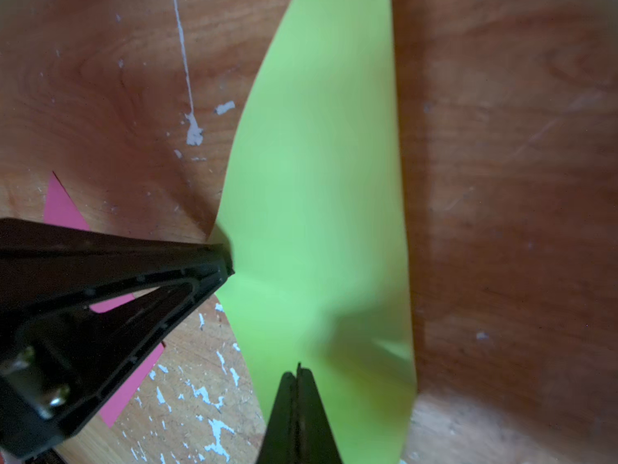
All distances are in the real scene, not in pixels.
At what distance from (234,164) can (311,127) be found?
38 millimetres

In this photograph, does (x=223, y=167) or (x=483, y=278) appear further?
(x=223, y=167)

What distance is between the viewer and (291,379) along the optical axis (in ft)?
0.285

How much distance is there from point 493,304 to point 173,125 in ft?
0.462

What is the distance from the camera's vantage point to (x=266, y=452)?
0.063 m

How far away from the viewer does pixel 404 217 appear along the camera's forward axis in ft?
0.285

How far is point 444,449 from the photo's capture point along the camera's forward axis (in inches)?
3.80

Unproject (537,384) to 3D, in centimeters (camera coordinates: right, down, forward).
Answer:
(6.4, 4.0, 8.0)

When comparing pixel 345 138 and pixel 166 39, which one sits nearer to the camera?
pixel 345 138

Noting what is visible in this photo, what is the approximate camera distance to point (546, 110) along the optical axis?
0.222 feet

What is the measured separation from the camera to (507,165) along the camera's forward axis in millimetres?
73

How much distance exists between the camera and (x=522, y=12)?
0.066 meters

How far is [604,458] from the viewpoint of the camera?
0.076 metres

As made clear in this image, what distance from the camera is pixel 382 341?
0.098m

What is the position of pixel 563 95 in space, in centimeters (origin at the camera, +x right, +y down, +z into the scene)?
(5.9, -2.9, 6.6)

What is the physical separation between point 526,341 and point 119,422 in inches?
11.24

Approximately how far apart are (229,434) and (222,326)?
0.205 feet

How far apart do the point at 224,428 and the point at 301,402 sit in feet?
0.348

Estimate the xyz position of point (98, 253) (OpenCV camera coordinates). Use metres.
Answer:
(-0.075, 0.007, 0.095)

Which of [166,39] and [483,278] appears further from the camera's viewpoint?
[166,39]
